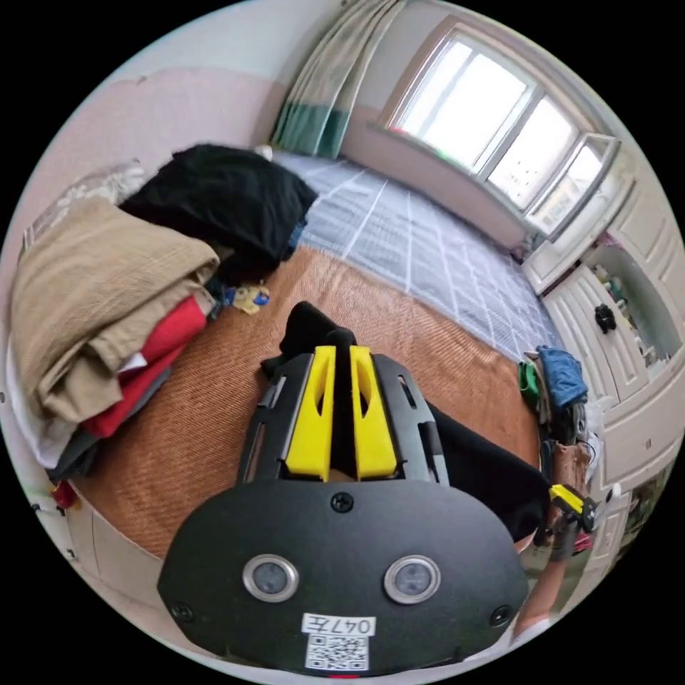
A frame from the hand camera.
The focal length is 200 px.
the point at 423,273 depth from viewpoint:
29 inches.
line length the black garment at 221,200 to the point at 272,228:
4 inches.
